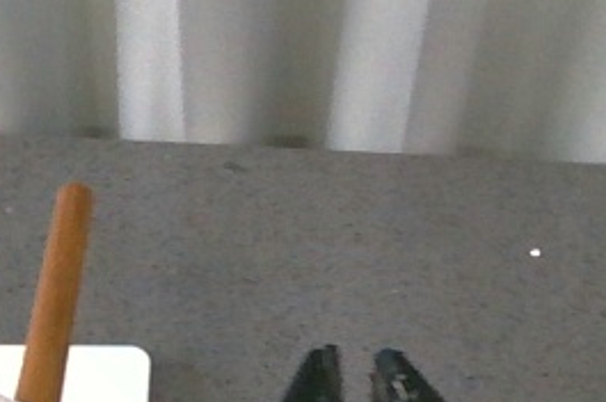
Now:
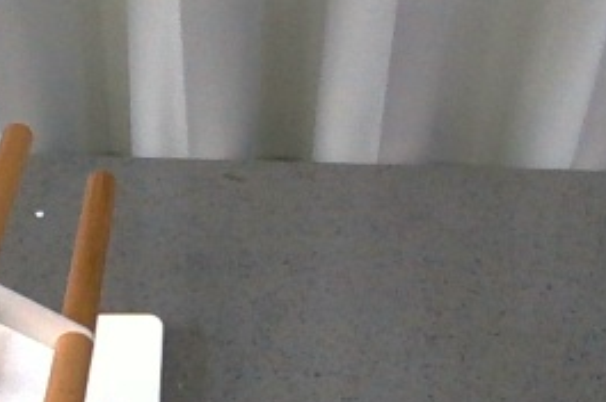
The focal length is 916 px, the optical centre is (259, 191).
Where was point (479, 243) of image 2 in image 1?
[520, 255]
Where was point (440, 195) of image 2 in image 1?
[473, 194]
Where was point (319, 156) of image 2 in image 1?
[334, 142]
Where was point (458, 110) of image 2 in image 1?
[496, 95]
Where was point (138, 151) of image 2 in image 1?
[127, 133]
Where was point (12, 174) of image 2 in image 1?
out of view
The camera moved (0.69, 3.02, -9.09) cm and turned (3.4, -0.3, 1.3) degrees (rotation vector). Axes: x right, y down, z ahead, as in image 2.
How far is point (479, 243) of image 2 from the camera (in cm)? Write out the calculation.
Match in image 1: (520, 255)
Lens distortion: small
With the camera's turn undone = (520, 255) rotated by (-3.4, 0.3, -1.3) degrees = (529, 304)
Parallax in y = 304 − 243 = 61 px
Pixels from centre = 304 − 191 = 113 px
Depth = (focal length × move down − pixels from centre × move ahead) / parallax = (916 × 3.02 − 113 × (-9.09)) / 61 = (2766.32 − (-1027.17)) / 61 = 3793.49 / 61 = 62.2 cm
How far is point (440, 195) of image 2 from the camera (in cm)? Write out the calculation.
Match in image 1: (473, 194)
Lens distortion: small
With the camera's turn undone = (473, 194) rotated by (-3.4, 0.3, -1.3) degrees = (479, 244)
Parallax in y = 244 − 195 = 49 px
Pixels from centre = 244 − 191 = 53 px
Depth = (focal length × move down − pixels from centre × move ahead) / parallax = (916 × 3.02 − 53 × (-9.09)) / 49 = (2766.32 − (-481.77)) / 49 = 3248.09 / 49 = 66.3 cm
